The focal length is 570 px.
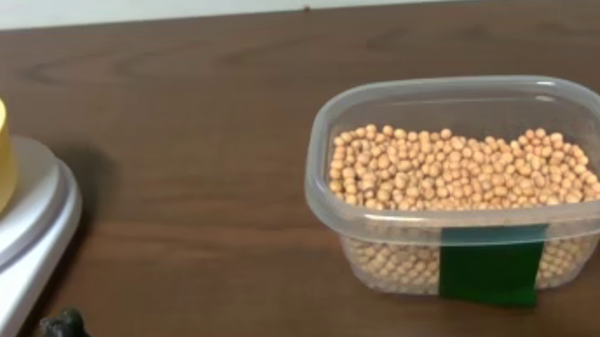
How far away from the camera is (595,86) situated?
426 millimetres

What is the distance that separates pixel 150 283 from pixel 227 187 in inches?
3.35

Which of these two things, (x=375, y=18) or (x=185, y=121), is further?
(x=375, y=18)

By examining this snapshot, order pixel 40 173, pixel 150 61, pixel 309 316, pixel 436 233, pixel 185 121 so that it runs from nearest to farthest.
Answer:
pixel 436 233, pixel 309 316, pixel 40 173, pixel 185 121, pixel 150 61

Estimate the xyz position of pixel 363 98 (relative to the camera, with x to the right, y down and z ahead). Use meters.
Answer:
(0.037, -0.040, 0.320)

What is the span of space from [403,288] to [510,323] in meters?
0.056

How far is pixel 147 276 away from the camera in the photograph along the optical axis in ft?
1.102

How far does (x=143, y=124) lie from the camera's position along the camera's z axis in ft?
1.524

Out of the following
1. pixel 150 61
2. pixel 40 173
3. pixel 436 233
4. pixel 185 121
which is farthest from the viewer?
pixel 150 61

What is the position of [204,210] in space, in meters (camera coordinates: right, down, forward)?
(-0.060, 0.027, 0.374)

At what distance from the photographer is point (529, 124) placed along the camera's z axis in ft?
1.028

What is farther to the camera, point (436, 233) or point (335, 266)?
point (335, 266)

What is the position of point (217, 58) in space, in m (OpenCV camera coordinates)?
(-0.076, -0.104, 0.541)

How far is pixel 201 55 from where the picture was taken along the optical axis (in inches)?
21.71

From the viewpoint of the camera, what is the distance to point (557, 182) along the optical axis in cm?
28.5

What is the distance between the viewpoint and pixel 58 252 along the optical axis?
0.340 metres

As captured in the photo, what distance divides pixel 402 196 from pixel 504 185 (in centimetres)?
5.7

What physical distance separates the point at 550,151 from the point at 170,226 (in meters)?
0.233

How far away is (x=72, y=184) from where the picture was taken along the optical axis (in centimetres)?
37.4

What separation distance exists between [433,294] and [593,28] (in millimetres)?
357

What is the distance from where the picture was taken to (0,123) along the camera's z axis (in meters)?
0.321

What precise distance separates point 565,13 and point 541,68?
0.121 meters
